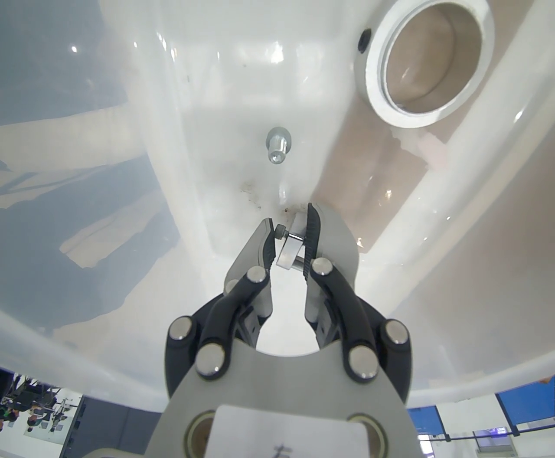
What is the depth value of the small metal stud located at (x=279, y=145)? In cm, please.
10.1 cm
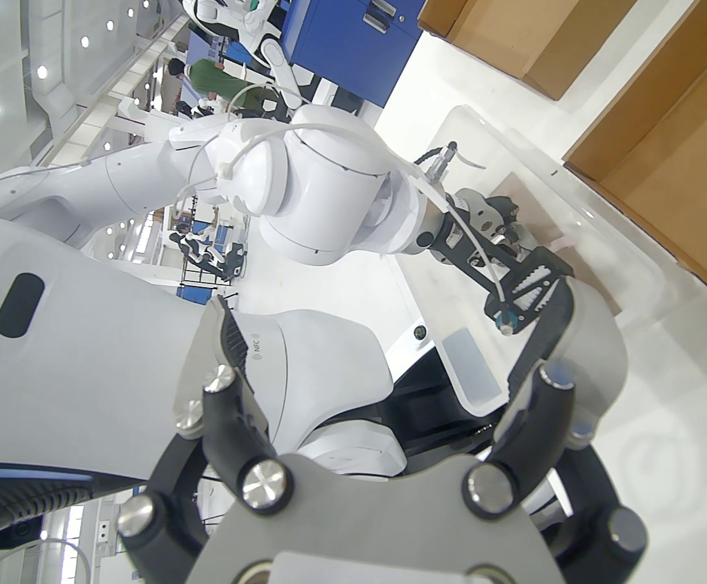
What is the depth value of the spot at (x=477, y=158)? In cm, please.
41.6 cm
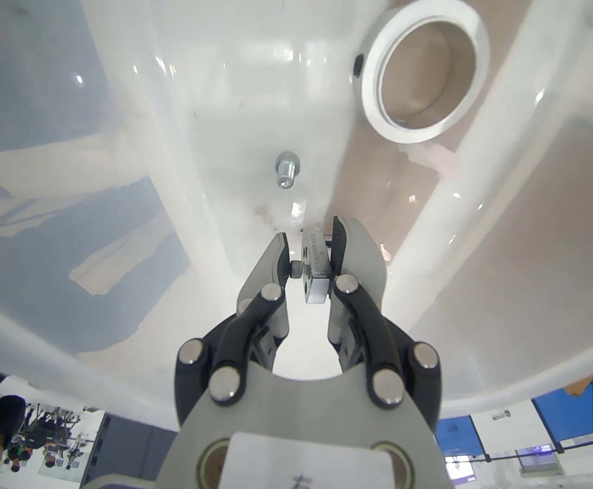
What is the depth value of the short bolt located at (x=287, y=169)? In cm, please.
11.3 cm
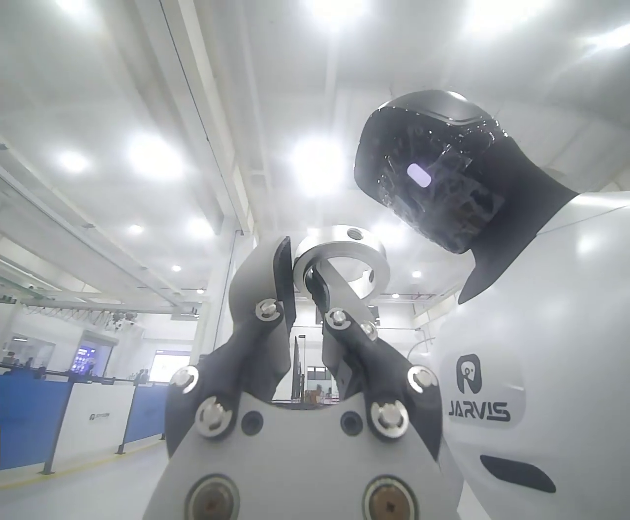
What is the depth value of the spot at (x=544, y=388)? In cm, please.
13.3 cm
